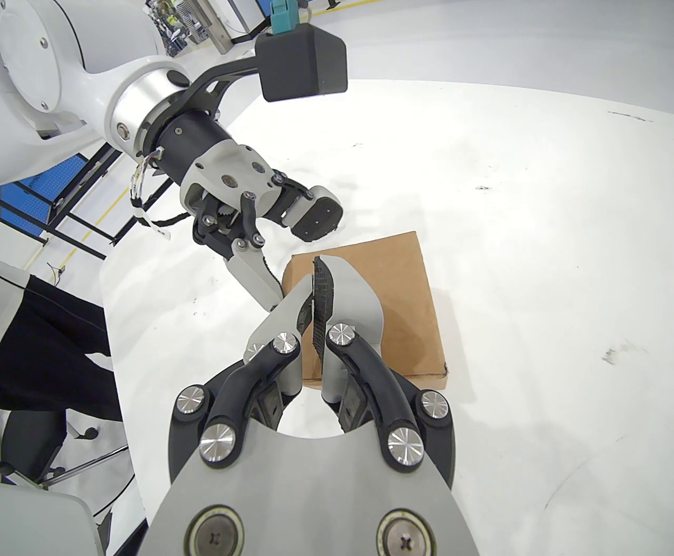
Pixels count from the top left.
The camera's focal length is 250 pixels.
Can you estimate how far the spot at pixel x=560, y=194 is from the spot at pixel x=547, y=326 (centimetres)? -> 11.5 centimetres
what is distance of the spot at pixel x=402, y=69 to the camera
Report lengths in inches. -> 57.5 inches
